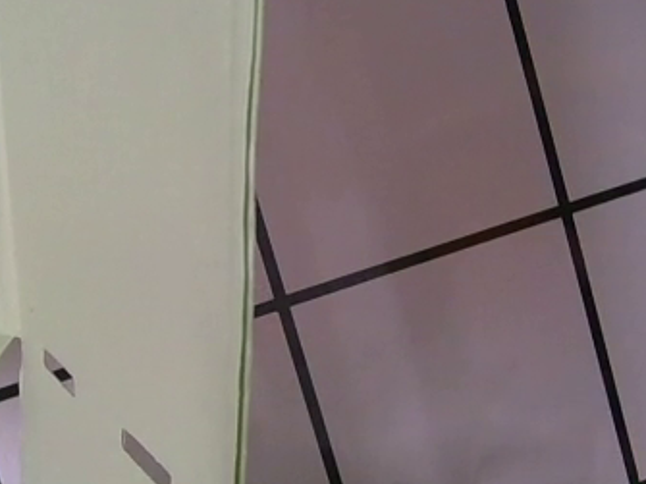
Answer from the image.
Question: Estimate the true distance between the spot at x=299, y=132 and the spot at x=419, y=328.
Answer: around 73 millimeters

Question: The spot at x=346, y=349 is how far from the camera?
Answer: around 244 millimeters

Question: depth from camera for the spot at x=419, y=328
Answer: around 250 millimeters

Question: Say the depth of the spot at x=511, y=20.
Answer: around 259 millimeters

